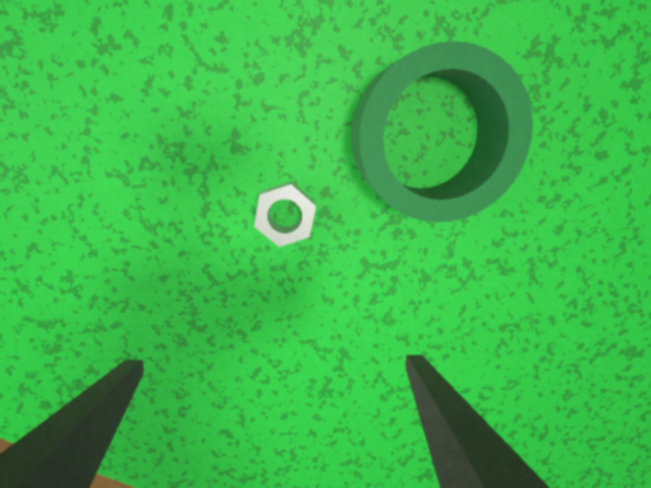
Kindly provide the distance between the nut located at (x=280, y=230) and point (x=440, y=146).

The nut located at (x=280, y=230) and point (x=440, y=146) sit about 129 mm from each other.

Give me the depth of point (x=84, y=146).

Seen from the camera, point (x=84, y=146) lies at a depth of 286 mm.

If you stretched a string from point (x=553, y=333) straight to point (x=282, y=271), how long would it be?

The real-world distance between point (x=553, y=333) and point (x=282, y=271) is approximately 231 mm.

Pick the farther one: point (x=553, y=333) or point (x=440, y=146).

Of the pair point (x=553, y=333) and point (x=440, y=146), the one farther out is point (x=553, y=333).

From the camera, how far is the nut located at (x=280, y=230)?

The distance from the camera to the nut located at (x=280, y=230) is 295 mm.

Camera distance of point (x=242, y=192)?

The camera is separated from point (x=242, y=192) by 300 mm.

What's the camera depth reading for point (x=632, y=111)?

From the viewpoint of this photo, point (x=632, y=111) is 297 mm away.

